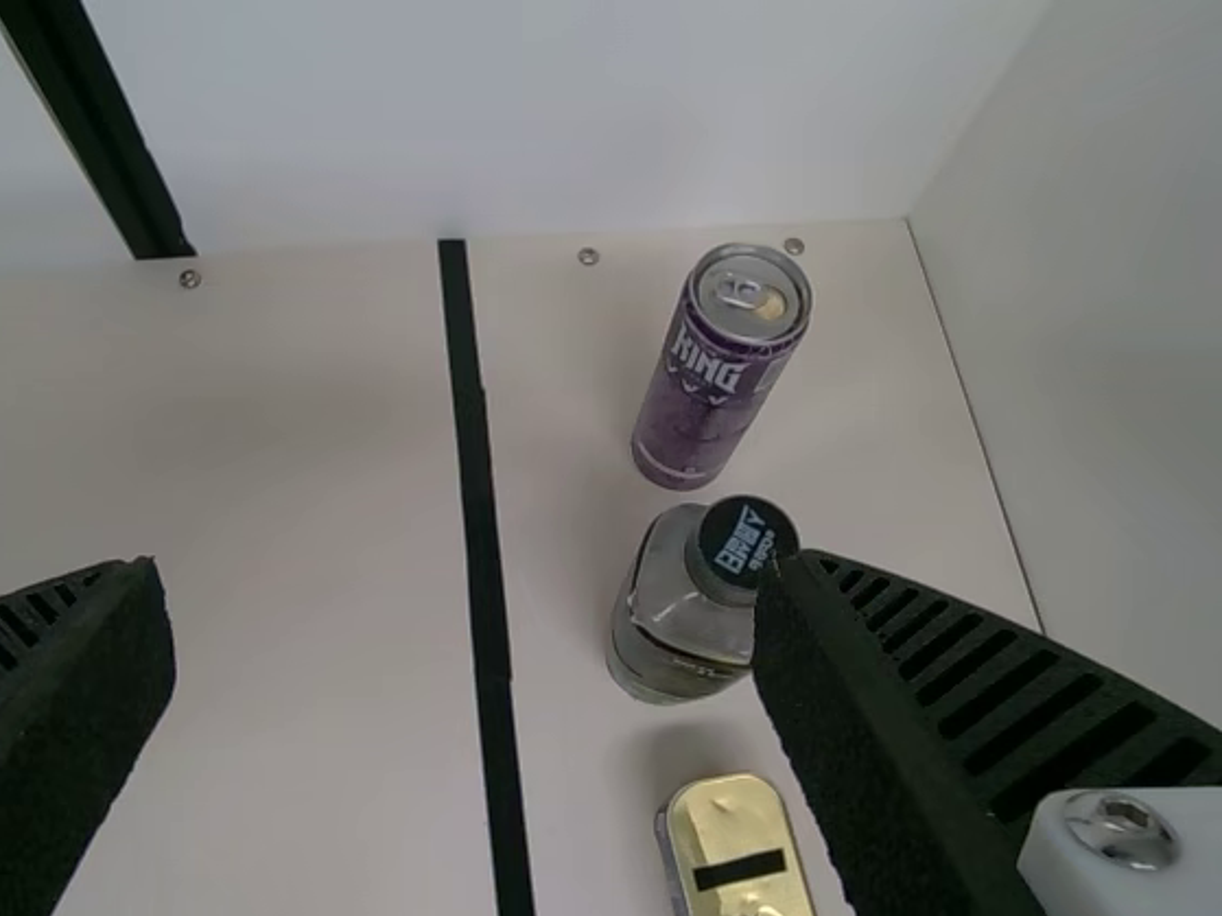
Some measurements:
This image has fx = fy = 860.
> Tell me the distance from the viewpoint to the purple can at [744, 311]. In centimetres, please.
approx. 37.1 centimetres
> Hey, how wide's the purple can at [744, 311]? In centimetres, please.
approx. 5.1 centimetres
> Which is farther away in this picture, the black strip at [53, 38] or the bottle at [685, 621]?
the black strip
